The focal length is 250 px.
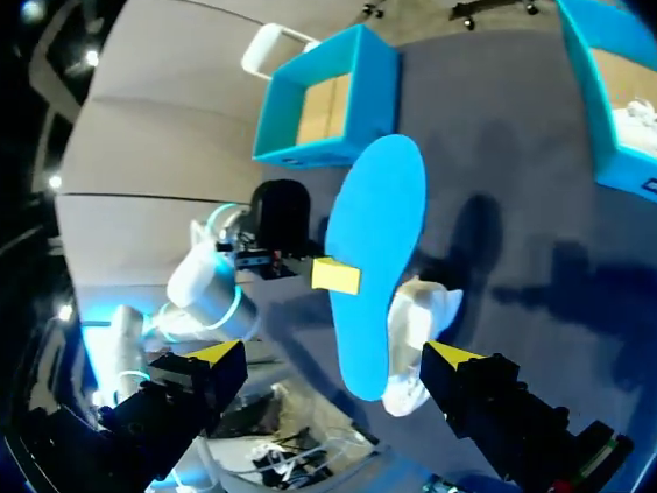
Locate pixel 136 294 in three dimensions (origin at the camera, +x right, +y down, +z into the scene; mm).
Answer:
(-1521, 360, 1478)

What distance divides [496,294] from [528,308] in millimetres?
61

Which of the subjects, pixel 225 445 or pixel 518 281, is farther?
pixel 225 445

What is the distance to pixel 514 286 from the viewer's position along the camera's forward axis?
0.300 meters

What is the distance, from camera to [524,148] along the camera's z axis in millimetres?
280

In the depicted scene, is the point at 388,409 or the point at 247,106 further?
the point at 247,106

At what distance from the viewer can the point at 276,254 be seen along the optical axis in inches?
9.80

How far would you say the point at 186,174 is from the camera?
136.3cm

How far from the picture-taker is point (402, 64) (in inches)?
17.50

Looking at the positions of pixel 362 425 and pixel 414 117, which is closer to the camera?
pixel 414 117

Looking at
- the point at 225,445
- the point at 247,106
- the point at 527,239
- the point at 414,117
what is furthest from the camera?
the point at 225,445

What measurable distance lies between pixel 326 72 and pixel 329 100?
0.303 ft

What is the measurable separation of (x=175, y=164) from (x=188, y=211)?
32.8cm

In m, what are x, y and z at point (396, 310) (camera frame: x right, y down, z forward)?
(0.111, 0.104, 0.379)

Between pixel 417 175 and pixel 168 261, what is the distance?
73.35 inches

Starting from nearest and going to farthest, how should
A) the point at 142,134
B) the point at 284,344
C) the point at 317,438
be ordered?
1. the point at 284,344
2. the point at 142,134
3. the point at 317,438

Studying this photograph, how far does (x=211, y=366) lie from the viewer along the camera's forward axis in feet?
0.231

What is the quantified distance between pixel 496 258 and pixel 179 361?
1.353ft

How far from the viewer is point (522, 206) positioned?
292 mm

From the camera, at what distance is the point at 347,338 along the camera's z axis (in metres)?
0.222

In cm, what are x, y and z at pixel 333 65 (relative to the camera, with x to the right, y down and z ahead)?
(1.1, -49.7, 54.1)

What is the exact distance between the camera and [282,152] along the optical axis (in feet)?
1.742

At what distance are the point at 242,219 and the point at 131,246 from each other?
5.115 ft
